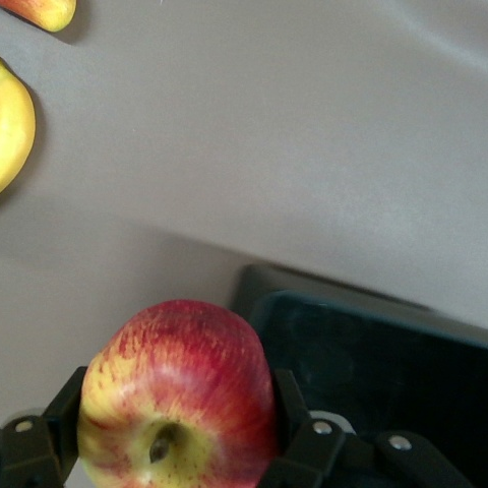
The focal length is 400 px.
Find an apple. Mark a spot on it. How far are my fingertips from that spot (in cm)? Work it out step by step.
Where the fingertips would meet: at (183, 397), depth ≈ 16.4 cm
Apple: at (177, 411), depth ≈ 11.9 cm
Forward = object depth - fingertip depth = 11.9 - 16.4 = -4.5 cm
Right of the fingertips ≈ 0.1 cm
Down from the fingertips ≈ -1.3 cm
Straight-line distance = sqrt(forward^2 + right^2 + down^2) = sqrt((-4.5)^2 + 0.1^2 + (-1.3)^2) = 4.7 cm
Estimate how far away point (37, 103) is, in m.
0.384
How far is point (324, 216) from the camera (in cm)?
43.4
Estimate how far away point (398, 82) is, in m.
0.408
